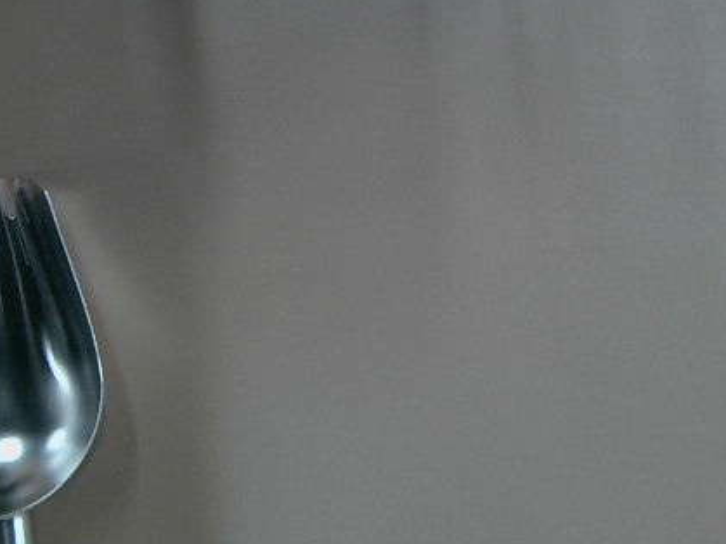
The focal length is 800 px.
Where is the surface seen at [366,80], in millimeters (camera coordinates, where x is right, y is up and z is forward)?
(2, 91, 377)

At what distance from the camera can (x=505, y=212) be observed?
38.0cm

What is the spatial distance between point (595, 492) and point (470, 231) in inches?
5.44

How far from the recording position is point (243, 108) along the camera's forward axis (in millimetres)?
376

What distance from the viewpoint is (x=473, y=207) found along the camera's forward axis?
1.244 feet

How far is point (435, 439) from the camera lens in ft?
1.255

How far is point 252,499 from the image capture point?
382 mm

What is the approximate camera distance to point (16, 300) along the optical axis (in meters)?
0.357

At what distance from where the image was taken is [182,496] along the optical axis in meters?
0.381

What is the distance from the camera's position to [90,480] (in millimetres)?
381

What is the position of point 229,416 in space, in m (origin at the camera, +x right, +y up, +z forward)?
(-0.063, -0.068, 0.381)

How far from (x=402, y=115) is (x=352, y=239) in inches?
2.52

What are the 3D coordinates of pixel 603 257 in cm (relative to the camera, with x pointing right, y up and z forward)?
(11.5, 0.7, 38.1)

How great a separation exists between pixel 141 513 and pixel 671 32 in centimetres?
34.0

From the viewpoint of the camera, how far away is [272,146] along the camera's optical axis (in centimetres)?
37.7

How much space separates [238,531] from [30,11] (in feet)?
0.862

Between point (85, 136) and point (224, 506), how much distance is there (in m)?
0.186

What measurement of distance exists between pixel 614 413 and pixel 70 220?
27.3 cm
